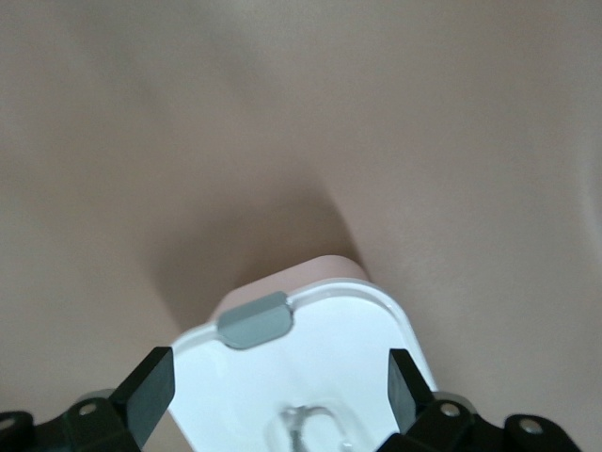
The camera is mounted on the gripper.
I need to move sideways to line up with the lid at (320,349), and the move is 2.4 cm to the right.
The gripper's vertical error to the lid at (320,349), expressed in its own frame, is 5.3 cm down.
